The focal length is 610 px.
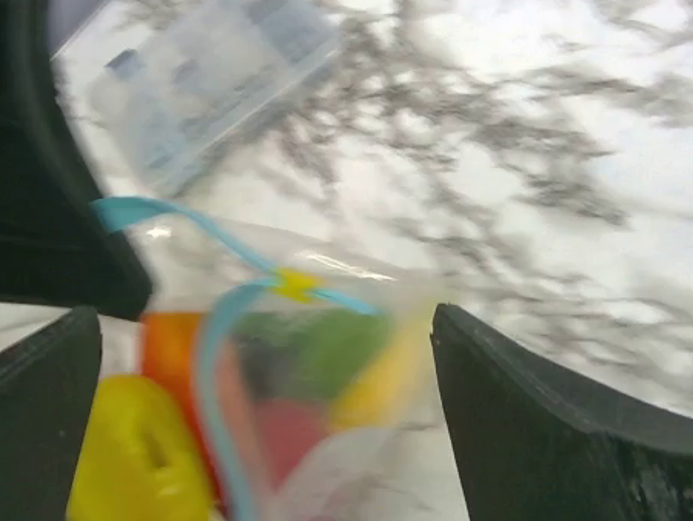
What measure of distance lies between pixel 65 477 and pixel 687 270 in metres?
0.379

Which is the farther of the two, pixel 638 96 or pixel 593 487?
pixel 638 96

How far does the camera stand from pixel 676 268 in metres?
0.389

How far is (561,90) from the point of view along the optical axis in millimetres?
452

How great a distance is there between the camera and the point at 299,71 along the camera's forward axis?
480 mm

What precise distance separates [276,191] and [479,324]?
0.371m

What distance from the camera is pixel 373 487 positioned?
0.386 metres

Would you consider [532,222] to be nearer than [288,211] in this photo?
Yes

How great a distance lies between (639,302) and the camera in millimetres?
387

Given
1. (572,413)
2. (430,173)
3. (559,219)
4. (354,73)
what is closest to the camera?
(572,413)

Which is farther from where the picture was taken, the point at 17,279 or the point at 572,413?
the point at 17,279

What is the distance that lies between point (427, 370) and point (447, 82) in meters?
0.227

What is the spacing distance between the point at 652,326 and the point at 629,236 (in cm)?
5.9

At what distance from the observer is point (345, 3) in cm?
53.5

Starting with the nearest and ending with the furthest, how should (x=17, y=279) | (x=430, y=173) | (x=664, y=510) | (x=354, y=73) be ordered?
(x=664, y=510) < (x=17, y=279) < (x=430, y=173) < (x=354, y=73)

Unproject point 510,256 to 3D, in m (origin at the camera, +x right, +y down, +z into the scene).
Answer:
(0.109, -0.003, 0.417)

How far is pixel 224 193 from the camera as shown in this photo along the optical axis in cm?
49.5

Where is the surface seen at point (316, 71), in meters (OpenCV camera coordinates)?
(-0.024, -0.151, 0.480)

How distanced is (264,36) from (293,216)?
16.1cm

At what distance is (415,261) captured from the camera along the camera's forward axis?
0.432 metres

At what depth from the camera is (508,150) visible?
1.459 ft

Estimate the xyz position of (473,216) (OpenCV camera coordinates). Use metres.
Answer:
(0.088, -0.031, 0.433)

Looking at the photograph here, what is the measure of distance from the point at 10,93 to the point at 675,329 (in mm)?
372
